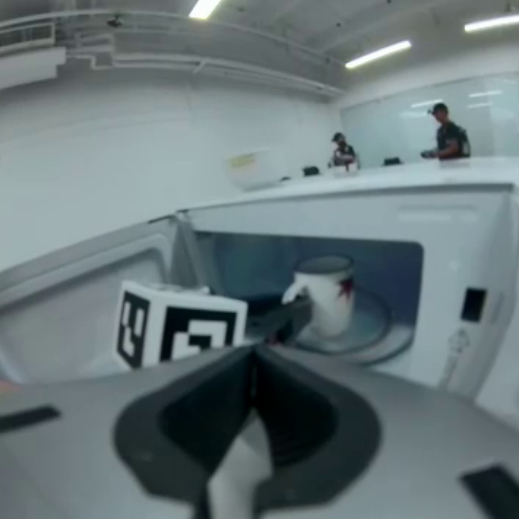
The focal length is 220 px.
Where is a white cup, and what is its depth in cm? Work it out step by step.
Location: (323, 278)
Endpoints: (284, 296), (353, 296)
Size in pixels = 353 - 284 = 69 px
True size ≈ 8.4 cm
Depth = focal length × true size / size in pixels = 220 × 8.4 / 69 = 26.8 cm
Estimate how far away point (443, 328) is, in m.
0.11
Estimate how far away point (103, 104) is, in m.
2.28
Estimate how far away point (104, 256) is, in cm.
24.3
